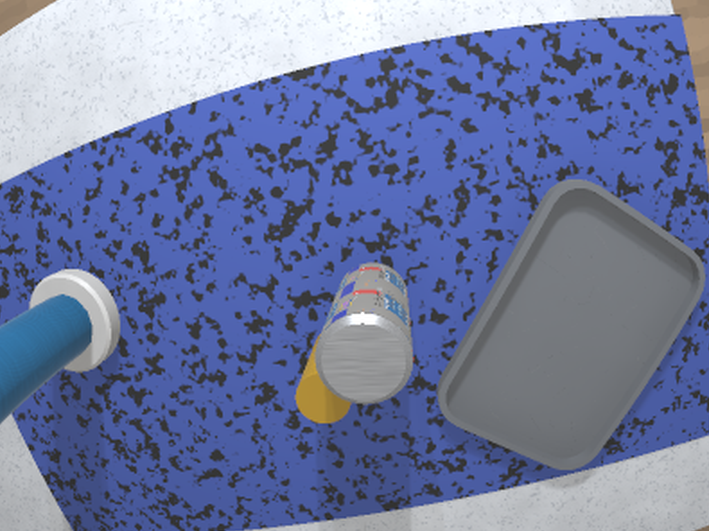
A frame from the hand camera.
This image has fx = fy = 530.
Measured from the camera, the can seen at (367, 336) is 0.273 metres away.
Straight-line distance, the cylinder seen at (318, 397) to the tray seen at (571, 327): 0.211 metres.
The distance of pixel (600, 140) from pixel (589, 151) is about 0.013 metres.
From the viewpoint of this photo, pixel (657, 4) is 0.339 metres away.
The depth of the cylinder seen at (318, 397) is 0.331 metres.
